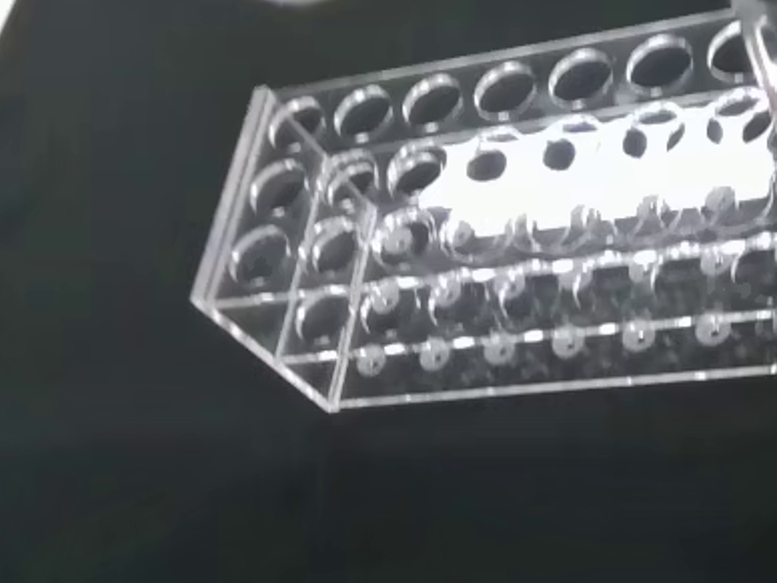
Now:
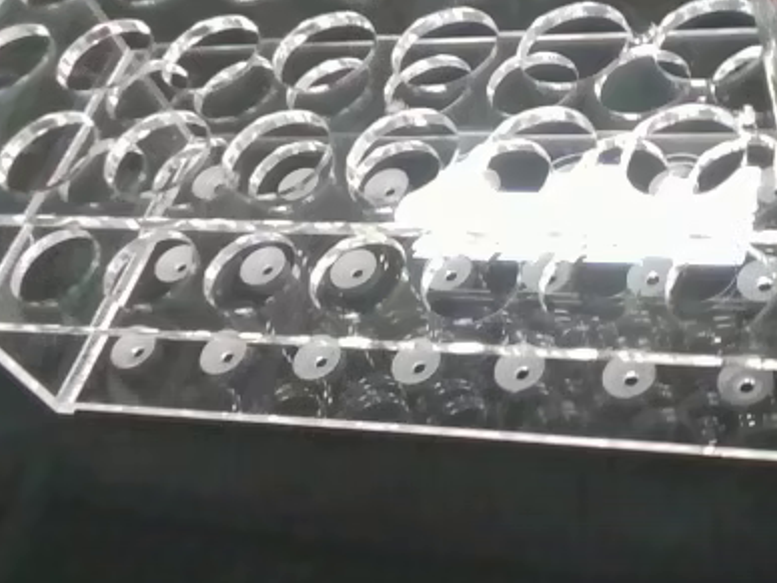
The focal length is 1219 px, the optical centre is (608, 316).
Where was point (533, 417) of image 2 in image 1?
[652, 366]
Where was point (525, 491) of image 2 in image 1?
[658, 415]
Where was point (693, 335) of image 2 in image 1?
[752, 299]
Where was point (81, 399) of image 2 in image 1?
[342, 400]
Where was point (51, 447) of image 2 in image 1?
[330, 433]
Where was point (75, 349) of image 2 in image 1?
[331, 369]
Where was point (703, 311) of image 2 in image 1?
[754, 275]
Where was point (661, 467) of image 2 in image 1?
[744, 386]
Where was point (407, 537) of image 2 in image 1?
[587, 456]
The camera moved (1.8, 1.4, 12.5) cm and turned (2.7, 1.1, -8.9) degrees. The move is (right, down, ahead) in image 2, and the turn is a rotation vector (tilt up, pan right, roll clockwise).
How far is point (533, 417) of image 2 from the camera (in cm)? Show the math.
Same point in image 1: (652, 366)
Lens distortion: small
Without the rotation = (652, 366) rotated by (-2.7, -1.1, 8.9) degrees = (616, 428)
Shift in x = 616 − 533 = 83 px
Pixels from centre = 616 − 608 = 8 px
Depth = (focal length × move right − pixels from centre × move ahead) ÷ shift = (1219 × 1.8 − 8 × 12.5) ÷ 83 = (2194.2 − 100) ÷ 83 = 2094.2 ÷ 83 = 25.2 cm
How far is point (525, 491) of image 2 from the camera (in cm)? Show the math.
Same point in image 1: (658, 415)
Lens distortion: small
Without the rotation = (658, 415) rotated by (-2.7, -1.1, 8.9) degrees = (614, 478)
Shift in x = 614 − 525 = 89 px
Pixels from centre = 614 − 608 = 6 px
Depth = (focal length × move right − pixels from centre × move ahead) ÷ shift = (1219 × 1.8 − 6 × 12.5) ÷ 89 = (2194.2 − 75) ÷ 89 = 2119.2 ÷ 89 = 23.8 cm
